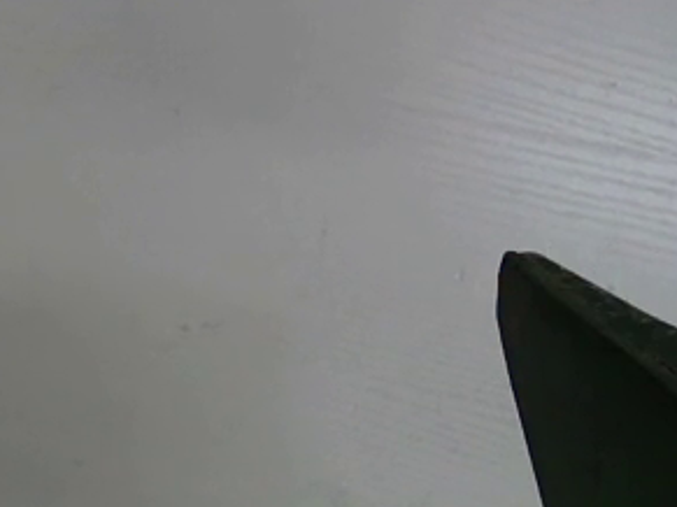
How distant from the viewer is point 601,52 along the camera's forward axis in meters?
0.30

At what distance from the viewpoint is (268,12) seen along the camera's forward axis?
296 millimetres

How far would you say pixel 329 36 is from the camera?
0.975 feet

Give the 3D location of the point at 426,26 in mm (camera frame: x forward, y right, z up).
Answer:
(299, 29, 75)

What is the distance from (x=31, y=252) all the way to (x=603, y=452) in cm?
22.7

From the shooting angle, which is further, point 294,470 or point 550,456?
point 294,470

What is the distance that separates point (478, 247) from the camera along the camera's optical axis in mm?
301

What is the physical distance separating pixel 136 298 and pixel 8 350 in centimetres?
4.6

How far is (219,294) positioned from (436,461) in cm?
8.7

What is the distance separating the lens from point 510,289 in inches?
5.78

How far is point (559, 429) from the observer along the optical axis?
126mm

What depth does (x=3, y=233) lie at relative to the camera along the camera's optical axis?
0.963ft

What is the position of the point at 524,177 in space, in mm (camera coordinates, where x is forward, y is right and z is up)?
(301, 60, 25)

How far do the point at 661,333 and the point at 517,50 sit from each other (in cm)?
20.7

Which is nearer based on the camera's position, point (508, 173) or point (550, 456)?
point (550, 456)

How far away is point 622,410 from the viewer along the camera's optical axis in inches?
4.10

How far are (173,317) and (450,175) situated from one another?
0.332 feet

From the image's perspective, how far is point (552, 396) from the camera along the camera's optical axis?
12.9 centimetres

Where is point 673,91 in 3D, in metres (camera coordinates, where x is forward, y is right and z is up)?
(0.303, 0.109, 0.053)

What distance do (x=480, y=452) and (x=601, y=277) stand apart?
68 mm

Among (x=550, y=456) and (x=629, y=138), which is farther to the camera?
(x=629, y=138)
